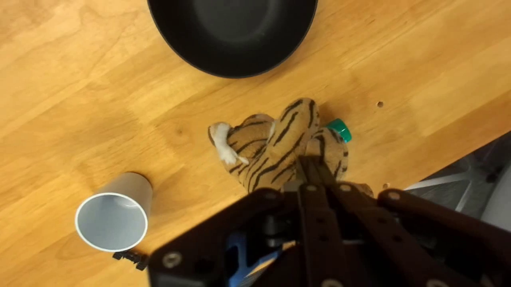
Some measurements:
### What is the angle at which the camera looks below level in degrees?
70°

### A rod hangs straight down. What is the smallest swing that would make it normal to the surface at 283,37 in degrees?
67°

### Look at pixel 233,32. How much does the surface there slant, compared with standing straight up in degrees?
86°

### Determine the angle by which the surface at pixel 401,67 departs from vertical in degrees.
90°

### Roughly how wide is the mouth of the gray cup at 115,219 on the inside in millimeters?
71 mm

